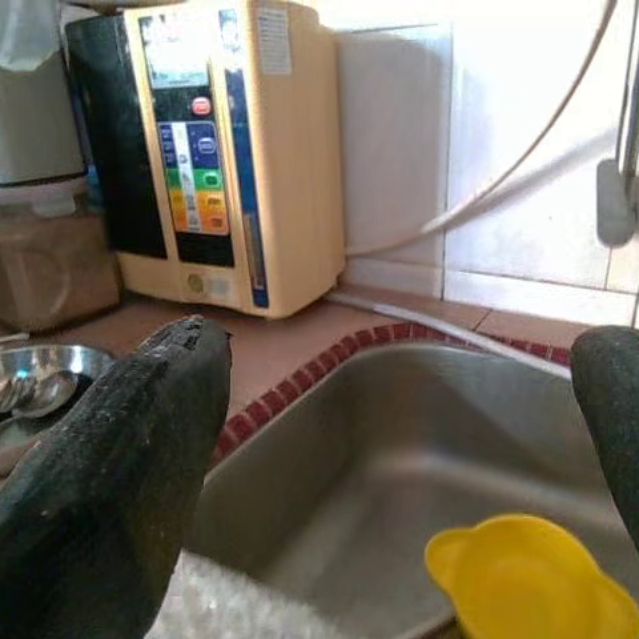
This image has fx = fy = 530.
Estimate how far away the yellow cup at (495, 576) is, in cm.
39.1
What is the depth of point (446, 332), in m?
0.51
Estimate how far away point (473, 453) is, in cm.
52.9
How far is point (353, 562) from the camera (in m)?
0.46
